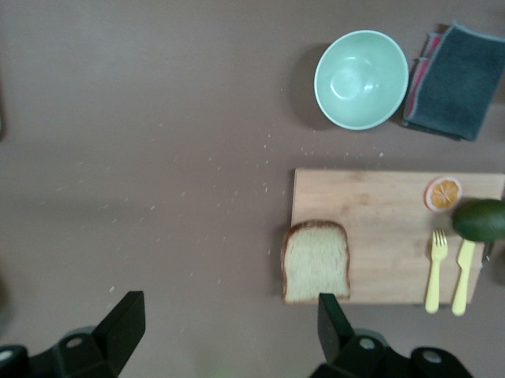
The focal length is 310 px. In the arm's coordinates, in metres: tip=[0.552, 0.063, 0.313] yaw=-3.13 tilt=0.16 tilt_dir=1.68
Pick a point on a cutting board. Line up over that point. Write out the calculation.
Cutting board: at (388, 222)
Going straight down, the gripper lands at: (241, 172)
Error right in the picture ≈ 0.233 m
Error up in the picture ≈ -0.083 m
Picture right, in the arm's axes = (cos(yaw), sin(yaw)) = (cos(-3.13), sin(-3.13)) = (-1.000, -0.012)
Picture up, in the arm's axes = (-sin(yaw), cos(yaw)) = (0.012, -1.000)
Move = error right · picture right + error up · picture up = 0.233 · (-1.000, -0.012) + (-0.083) · (0.012, -1.000) = (-0.234, 0.080) m
Target = tip + move = (0.552, 0.063) + (-0.234, 0.080) = (0.318, 0.143) m
Length of the move = √((-0.234)² + 0.080²) = 0.247 m
Lined up before the move (within 0.02 m)? 0.247 ≥ 0.02, so no
